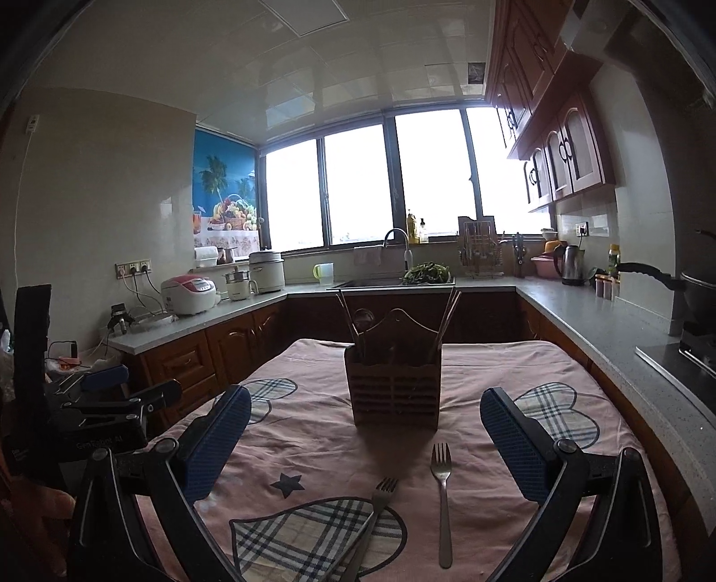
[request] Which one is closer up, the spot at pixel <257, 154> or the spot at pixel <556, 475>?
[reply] The spot at pixel <556, 475>.
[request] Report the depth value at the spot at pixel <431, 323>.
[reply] Roughly 1.54 meters.
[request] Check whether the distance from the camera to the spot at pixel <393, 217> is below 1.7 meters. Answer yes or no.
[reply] No.
